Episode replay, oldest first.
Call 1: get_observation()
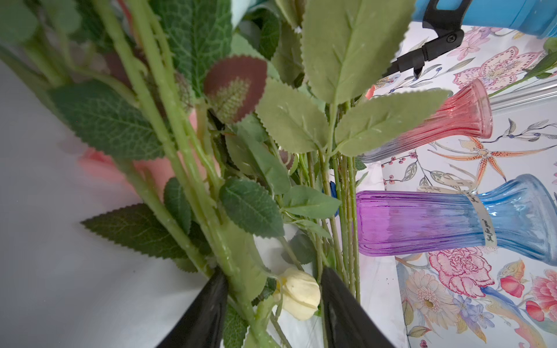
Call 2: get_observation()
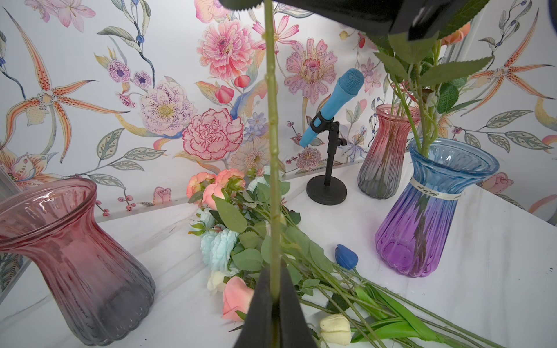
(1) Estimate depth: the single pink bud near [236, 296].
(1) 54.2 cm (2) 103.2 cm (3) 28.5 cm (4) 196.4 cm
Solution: 3
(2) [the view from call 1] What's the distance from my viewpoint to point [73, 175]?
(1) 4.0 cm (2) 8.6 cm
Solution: 2
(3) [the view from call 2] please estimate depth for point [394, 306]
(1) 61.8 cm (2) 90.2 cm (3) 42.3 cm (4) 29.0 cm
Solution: 4
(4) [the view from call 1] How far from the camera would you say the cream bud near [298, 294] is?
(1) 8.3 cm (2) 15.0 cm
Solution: 2
